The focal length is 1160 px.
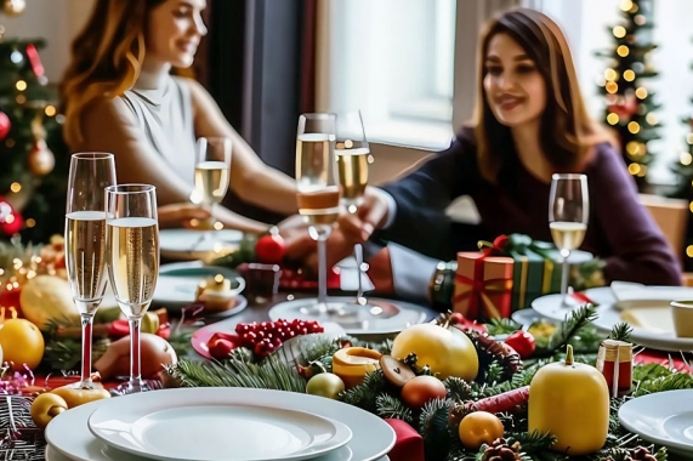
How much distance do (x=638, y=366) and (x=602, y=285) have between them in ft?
1.90

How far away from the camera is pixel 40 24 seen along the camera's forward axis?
4.54 m

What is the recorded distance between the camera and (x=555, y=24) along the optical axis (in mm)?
2633

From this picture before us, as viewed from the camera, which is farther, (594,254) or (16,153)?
(16,153)

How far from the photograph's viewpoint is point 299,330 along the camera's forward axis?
1.37 meters

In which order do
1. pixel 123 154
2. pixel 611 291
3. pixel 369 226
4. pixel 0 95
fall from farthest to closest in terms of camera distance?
pixel 0 95, pixel 123 154, pixel 369 226, pixel 611 291

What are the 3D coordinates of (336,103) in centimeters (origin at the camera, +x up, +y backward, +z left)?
(45, -416, 4)

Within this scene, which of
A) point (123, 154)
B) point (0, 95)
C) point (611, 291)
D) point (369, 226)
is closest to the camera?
point (611, 291)

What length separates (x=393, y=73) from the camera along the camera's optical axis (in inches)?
167

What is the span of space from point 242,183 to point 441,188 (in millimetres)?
521

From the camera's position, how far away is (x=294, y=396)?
1.13 m

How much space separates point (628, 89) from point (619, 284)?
2.49m

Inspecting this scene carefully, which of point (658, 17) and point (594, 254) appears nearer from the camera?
point (594, 254)

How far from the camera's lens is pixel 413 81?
4194 millimetres

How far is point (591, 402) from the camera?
3.41 ft

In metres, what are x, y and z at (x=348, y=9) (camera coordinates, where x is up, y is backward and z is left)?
(0.80, -4.18, -0.01)

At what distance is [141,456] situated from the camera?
3.17ft

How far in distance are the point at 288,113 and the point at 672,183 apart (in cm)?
139

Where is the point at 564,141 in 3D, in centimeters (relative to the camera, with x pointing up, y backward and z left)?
(20, -266, -50)

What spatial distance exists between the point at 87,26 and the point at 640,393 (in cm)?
164

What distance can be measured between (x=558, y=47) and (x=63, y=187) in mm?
2097

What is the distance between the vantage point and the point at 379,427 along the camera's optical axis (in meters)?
1.04
